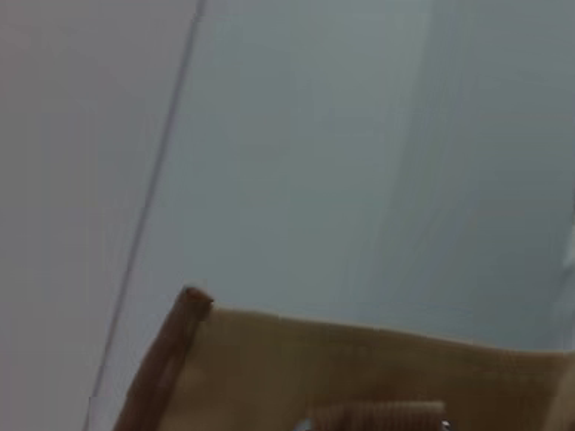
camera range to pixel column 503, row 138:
114 cm.
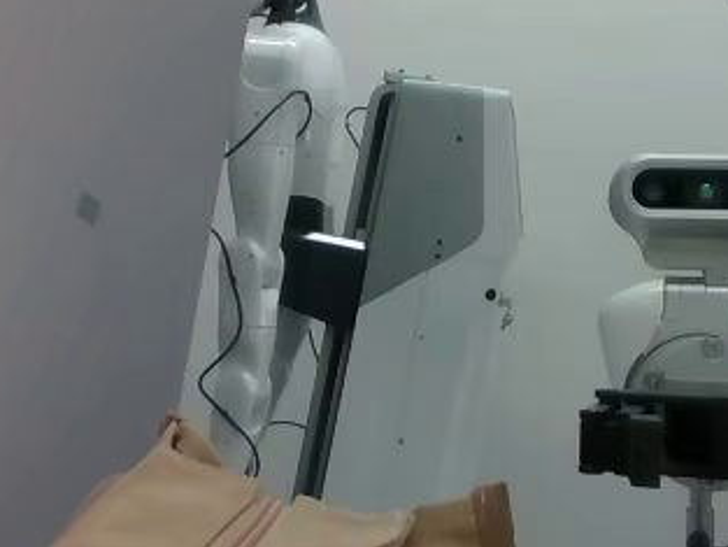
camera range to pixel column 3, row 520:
110 cm.
